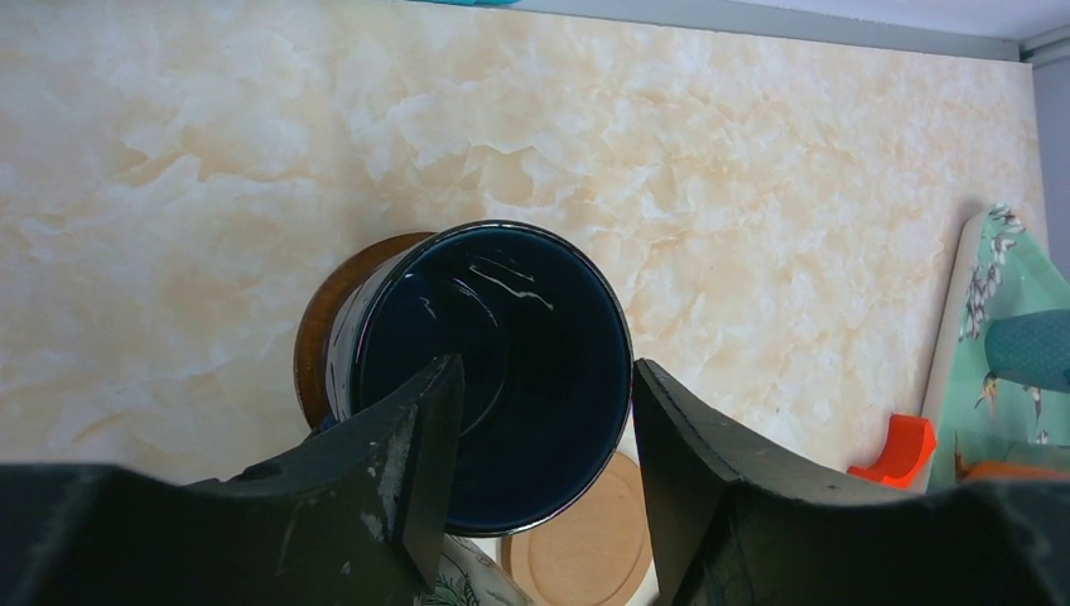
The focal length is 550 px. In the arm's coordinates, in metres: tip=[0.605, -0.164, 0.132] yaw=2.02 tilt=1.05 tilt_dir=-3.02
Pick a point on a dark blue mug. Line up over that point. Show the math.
Dark blue mug: at (492, 296)
Where the gripper would land: (427, 366)
Gap right in the image ≈ 0.019 m
Gap up in the image ≈ 0.030 m
Image right, in the arm's axes = (cos(yaw), sin(yaw)) = (cos(2.02), sin(2.02)) = (-0.434, 0.901)
Image up, in the arm's axes = (-sin(yaw), cos(yaw)) = (-0.901, -0.434)
Move = gap right × image right + gap up × image up = 0.019 × (-0.434, 0.901) + 0.030 × (-0.901, -0.434) = (-0.035, 0.004) m
Target = tip + move = (0.605, -0.164) + (-0.035, 0.004) = (0.570, -0.160) m
Distance to move = √((-0.035)² + 0.004²) = 0.035 m
Lined up before the move (within 0.02 m)? 0.035 ≥ 0.02, so no
